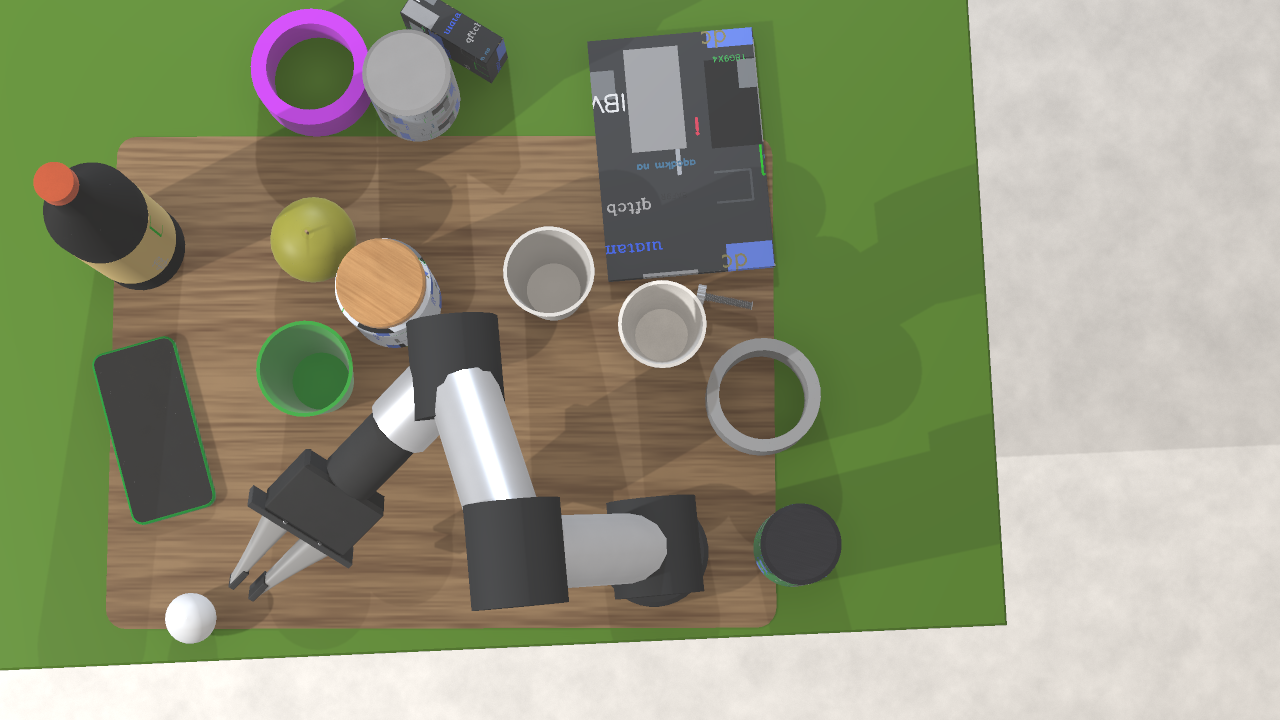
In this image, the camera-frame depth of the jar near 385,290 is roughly 1.9m.
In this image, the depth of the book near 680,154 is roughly 2.0m.
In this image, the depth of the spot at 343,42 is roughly 2.0m.
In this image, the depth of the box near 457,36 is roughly 1.9m.
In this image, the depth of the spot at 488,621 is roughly 1.9m.
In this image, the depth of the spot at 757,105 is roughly 2.0m.
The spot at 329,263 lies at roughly 1.9m from the camera.
